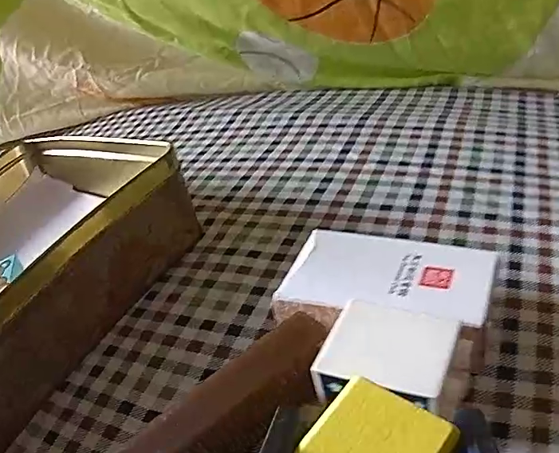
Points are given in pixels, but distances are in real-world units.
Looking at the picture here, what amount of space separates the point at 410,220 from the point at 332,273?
3.12 inches

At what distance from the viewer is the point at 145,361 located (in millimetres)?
196

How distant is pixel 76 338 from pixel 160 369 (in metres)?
0.045

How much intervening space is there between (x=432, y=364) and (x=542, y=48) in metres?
0.293

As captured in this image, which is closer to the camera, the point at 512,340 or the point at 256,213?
the point at 512,340

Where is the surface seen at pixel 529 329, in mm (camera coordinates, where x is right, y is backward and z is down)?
(94, -165, 38)

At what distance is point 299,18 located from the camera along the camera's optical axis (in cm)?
35.7

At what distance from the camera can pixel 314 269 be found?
0.181 meters

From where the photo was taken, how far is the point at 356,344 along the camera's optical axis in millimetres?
141

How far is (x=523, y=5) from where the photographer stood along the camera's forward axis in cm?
29.5

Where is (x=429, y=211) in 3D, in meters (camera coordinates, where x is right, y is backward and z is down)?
(0.076, -0.243, -0.009)

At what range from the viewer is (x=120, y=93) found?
1.554 ft

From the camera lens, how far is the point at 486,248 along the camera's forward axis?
0.209 meters

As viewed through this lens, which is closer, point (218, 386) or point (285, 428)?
point (285, 428)

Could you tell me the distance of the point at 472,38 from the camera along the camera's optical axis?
0.325 metres

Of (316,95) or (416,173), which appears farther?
(316,95)

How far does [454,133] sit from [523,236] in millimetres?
116

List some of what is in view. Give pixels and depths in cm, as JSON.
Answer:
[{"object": "gold tin", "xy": [4, 320], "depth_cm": 17.1}, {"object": "yellow block", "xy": [379, 451], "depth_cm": 9.1}, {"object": "brown bar", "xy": [211, 423], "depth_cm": 13.6}, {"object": "larger white box", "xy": [395, 276], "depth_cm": 16.9}, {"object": "small white box", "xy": [391, 352], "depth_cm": 13.5}]
